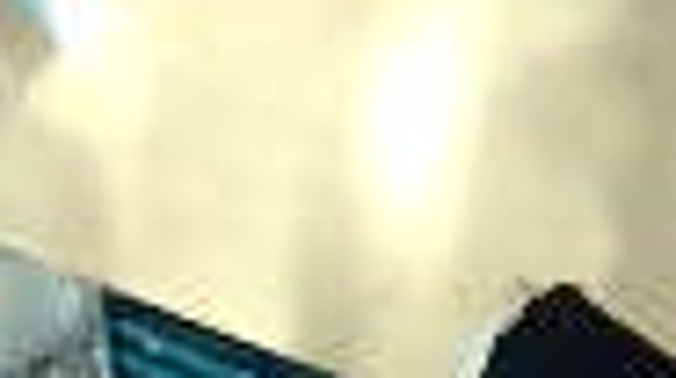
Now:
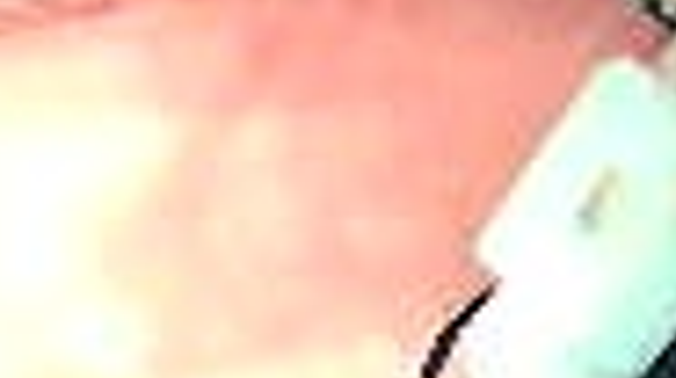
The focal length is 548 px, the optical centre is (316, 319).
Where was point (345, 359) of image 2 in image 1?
out of view
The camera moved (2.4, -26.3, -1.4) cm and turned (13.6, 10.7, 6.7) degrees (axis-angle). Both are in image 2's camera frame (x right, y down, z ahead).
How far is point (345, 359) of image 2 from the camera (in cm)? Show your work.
Same point in image 1: out of view, so can't triangulate
Depth ~ 14.8 cm
